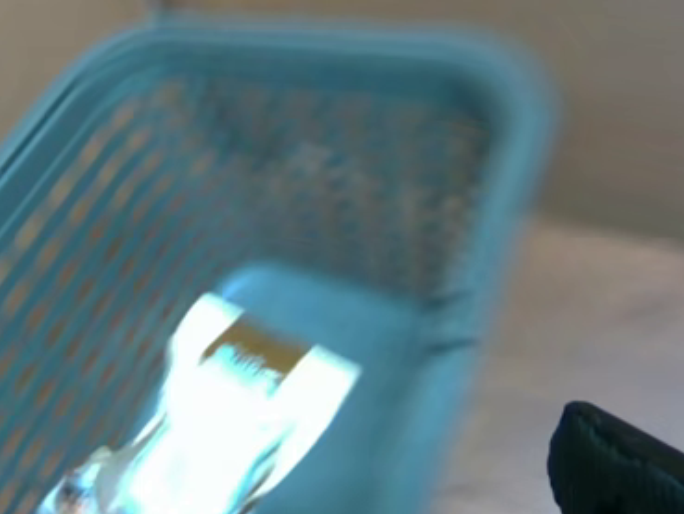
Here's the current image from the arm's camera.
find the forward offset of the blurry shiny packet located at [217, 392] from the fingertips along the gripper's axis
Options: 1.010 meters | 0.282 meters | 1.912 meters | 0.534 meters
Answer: 0.282 meters
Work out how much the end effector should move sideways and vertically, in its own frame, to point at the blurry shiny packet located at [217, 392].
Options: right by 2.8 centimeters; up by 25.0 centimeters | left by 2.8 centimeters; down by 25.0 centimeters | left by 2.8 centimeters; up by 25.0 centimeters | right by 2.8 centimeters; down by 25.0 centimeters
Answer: left by 2.8 centimeters; down by 25.0 centimeters
